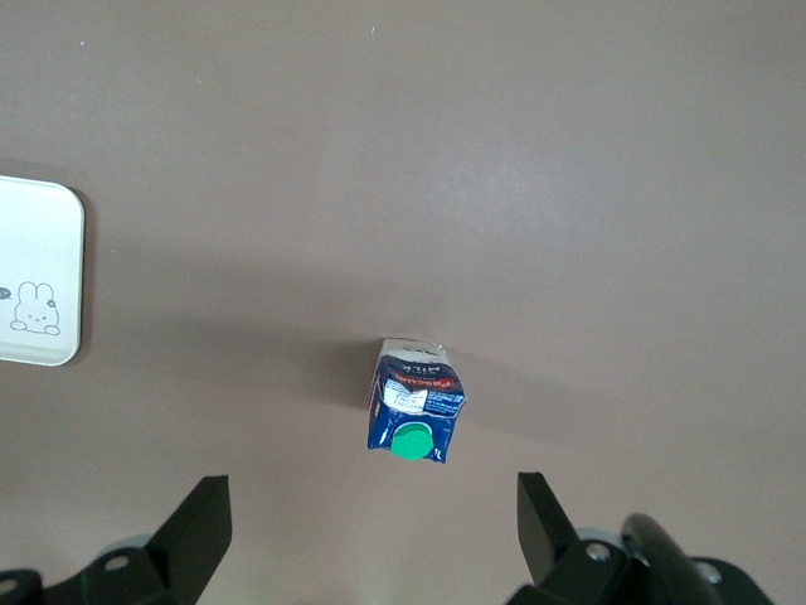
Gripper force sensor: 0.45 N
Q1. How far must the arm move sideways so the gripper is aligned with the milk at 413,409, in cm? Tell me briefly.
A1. It's 1.9 centimeters right.

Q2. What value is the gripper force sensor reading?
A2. 0.45 N

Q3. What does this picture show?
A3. It shows a small blue carton and part of a white item with a bunny drawing on a plain surface, with black gripper fingers at the bottom.

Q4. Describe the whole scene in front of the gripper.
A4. A small dark blue carton with a green cap sits on a plain grey-beige surface. At the left edge is part of a white object with rounded corners and a simple bunny drawing on it. Two black gripper fingers reach in from the bottom of the view.

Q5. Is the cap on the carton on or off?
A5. The cap is on the carton.

